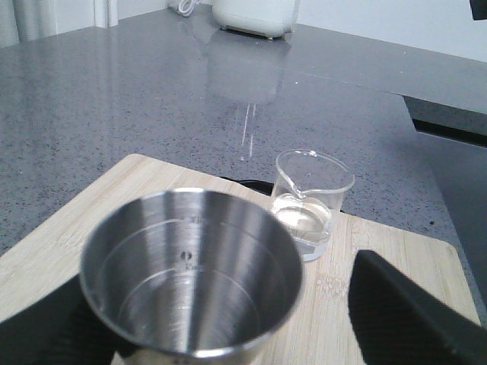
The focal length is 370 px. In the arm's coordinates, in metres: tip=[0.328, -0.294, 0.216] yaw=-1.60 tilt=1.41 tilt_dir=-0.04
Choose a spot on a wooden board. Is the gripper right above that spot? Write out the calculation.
Wooden board: pixel (316, 336)
Where the gripper would land: (242, 273)
Error right in the picture ≈ 0.052 m
Error up in the picture ≈ 0.047 m (as if seen from straight overhead; perspective puts the point's pixel below the landing spot)
Picture right, in the arm's axes = (cos(yaw), sin(yaw)) = (cos(-1.60), sin(-1.60)) = (-0.029, -1.000)
Picture up, in the arm's axes = (-sin(yaw), cos(yaw)) = (1.000, -0.029)
Move = error right × picture right + error up × picture up = 0.052 × (-0.029, -1.000) + 0.047 × (1.000, -0.029) = (0.045, -0.053) m
New position = tip + move = (0.328, -0.294) + (0.045, -0.053) = (0.373, -0.347) m
Distance to move = √(0.045² + (-0.053)²) = 0.070 m
Lined up (within 0.02 m)? 0.070 ≥ 0.02, so no
